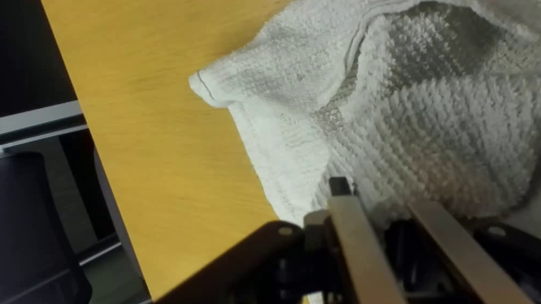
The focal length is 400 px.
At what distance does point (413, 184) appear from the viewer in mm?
131

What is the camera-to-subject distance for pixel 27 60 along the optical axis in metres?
2.188

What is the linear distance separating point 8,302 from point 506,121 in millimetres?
1290

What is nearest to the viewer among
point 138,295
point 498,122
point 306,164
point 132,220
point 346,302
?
point 346,302

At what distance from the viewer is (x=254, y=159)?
13.21 inches

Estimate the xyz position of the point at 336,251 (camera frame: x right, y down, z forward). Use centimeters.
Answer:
(1.7, 2.6, 10.5)

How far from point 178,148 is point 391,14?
1.013 ft

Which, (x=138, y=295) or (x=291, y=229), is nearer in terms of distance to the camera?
(x=291, y=229)

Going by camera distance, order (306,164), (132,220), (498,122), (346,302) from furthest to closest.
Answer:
(132,220) → (306,164) → (498,122) → (346,302)

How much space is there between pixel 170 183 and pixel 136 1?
0.650 ft

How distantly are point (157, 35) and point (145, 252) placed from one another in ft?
1.148

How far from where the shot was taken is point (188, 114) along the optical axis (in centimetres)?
38.9

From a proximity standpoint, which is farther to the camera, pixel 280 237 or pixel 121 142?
pixel 121 142

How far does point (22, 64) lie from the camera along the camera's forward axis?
7.123 ft

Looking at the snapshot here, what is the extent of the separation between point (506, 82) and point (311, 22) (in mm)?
122

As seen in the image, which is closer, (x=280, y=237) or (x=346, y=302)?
(x=346, y=302)

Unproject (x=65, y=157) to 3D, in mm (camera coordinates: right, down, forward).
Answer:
(-1264, 33, 2522)

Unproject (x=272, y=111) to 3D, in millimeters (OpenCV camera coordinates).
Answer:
(2, -29, 286)

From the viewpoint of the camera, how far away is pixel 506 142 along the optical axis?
0.135 metres

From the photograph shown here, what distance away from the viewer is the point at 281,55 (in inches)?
9.77

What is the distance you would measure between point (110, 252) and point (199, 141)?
1.133 m

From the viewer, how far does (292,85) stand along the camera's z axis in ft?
0.838

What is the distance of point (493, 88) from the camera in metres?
0.135
